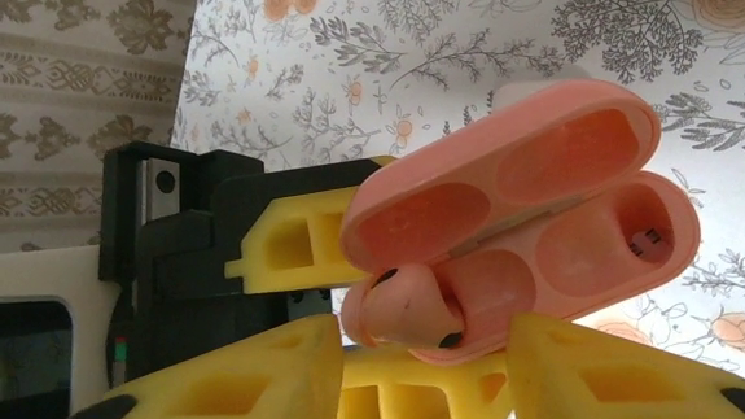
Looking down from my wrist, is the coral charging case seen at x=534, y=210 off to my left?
no
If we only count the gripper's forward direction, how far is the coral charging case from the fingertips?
0.4 inches
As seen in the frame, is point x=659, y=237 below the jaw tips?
no
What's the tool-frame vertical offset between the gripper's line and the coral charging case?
up by 0.8 inches
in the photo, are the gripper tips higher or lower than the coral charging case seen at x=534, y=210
lower
